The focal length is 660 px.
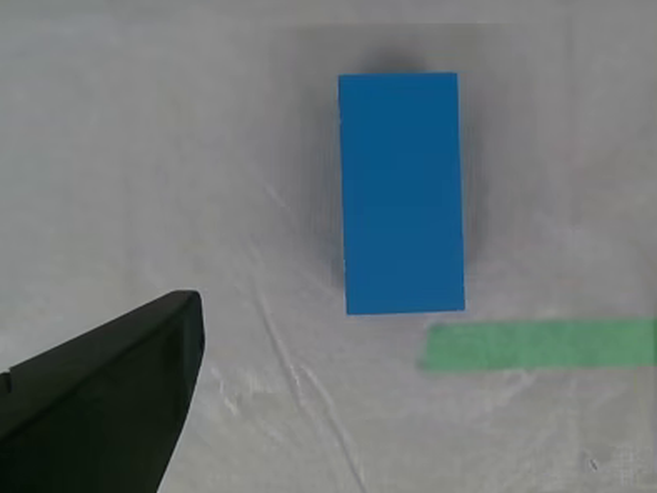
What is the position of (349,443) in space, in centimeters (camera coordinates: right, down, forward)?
(0.8, 7.5, 25.3)

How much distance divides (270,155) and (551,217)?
0.11 metres

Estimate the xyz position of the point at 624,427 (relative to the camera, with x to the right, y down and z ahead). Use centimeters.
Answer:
(11.4, 7.0, 24.6)

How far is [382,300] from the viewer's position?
8.43 inches

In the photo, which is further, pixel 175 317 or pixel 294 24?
pixel 294 24

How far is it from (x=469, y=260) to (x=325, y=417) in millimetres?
80

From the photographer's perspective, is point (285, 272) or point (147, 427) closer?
point (147, 427)

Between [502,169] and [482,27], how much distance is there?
0.177 feet

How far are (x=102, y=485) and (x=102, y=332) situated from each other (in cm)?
2.0

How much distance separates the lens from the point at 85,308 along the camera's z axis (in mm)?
255

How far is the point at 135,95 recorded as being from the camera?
0.25m

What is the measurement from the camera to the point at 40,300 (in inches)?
10.08

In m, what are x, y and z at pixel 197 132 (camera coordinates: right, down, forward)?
(-0.049, -0.043, 0.248)

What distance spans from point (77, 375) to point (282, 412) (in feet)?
0.60

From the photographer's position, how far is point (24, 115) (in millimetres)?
252

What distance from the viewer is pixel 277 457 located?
0.25 meters

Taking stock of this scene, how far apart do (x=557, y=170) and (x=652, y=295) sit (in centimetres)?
6.1

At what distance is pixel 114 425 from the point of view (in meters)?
0.08

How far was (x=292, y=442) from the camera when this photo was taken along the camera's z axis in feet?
0.83

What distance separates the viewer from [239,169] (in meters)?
0.25

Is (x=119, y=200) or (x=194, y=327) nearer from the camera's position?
(x=194, y=327)
